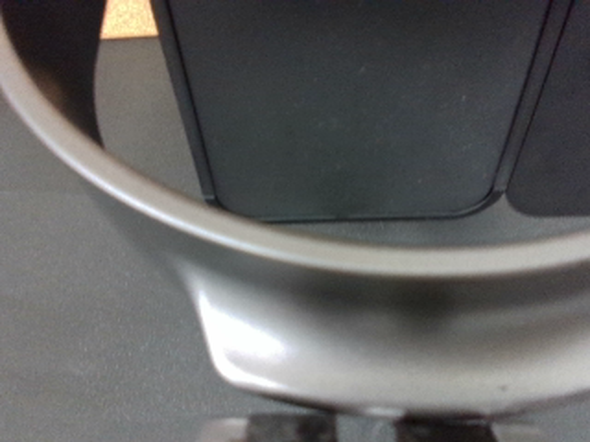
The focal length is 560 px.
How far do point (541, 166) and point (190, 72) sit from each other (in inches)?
5.25

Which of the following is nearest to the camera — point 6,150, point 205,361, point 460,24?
point 460,24

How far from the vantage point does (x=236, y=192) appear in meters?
0.227

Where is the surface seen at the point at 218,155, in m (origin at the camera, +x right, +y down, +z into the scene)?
(-0.032, -0.024, 0.212)

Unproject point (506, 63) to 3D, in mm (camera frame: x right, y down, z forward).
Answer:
(63, -49, 179)

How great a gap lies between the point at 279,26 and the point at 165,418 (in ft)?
0.688

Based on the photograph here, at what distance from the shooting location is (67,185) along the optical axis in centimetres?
39.7

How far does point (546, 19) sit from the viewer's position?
167mm

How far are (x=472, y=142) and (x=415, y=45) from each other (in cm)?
4.8

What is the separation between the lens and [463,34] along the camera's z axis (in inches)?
6.74

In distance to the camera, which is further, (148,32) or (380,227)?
(148,32)

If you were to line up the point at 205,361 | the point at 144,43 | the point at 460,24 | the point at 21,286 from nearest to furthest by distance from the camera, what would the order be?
the point at 460,24
the point at 205,361
the point at 21,286
the point at 144,43

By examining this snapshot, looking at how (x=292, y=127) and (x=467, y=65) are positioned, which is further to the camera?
(x=292, y=127)

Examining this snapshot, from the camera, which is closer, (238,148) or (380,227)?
(238,148)

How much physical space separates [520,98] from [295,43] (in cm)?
7.7

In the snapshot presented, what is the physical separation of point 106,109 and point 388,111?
324mm

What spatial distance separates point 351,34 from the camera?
171 millimetres

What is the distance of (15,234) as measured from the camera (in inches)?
14.49

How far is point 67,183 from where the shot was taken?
39.8 centimetres

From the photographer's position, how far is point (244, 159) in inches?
8.39

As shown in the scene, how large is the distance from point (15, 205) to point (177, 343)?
0.534 feet

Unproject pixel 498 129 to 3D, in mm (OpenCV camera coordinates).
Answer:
(68, -32, 200)

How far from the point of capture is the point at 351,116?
197mm
